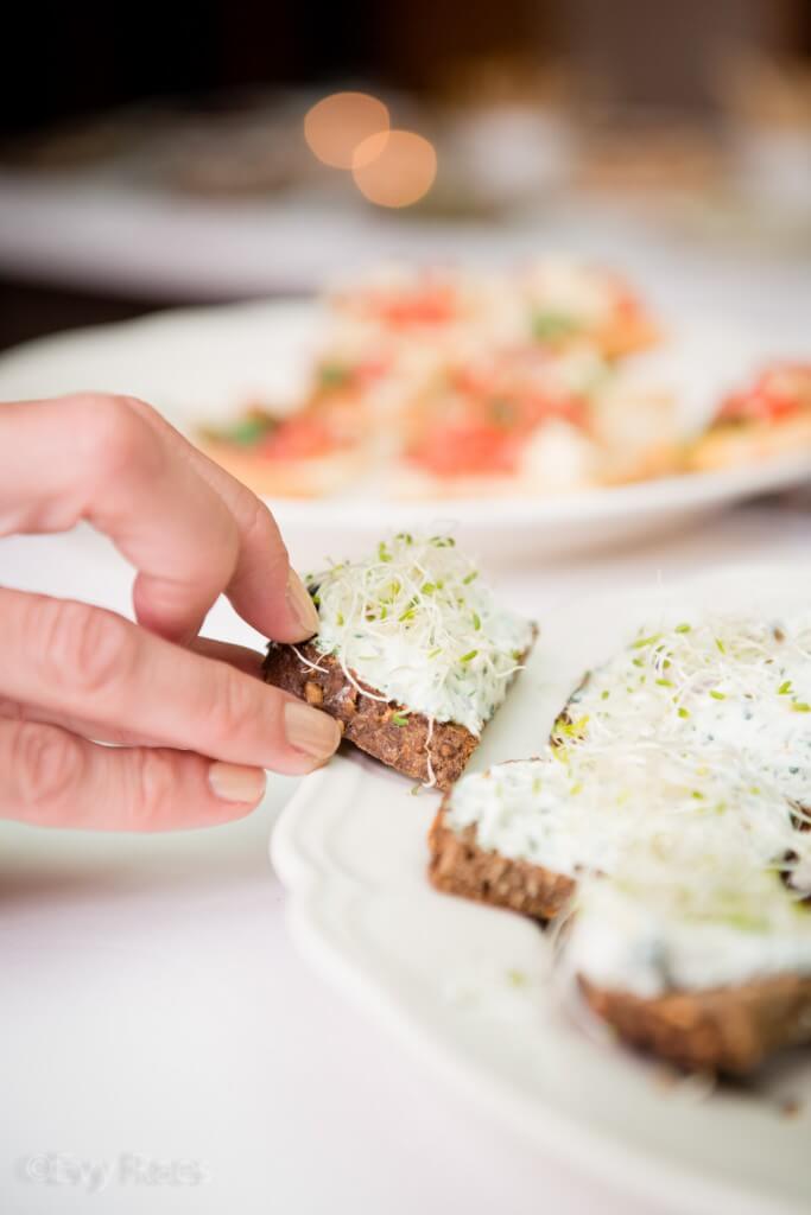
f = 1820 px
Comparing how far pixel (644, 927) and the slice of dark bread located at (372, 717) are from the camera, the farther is the slice of dark bread located at (372, 717).
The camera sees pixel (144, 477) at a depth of 12.0 inches.
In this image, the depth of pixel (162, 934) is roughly 13.1 inches.
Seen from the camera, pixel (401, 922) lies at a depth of 11.9 inches.
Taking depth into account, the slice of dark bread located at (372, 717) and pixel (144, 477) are 2.5 inches apart.
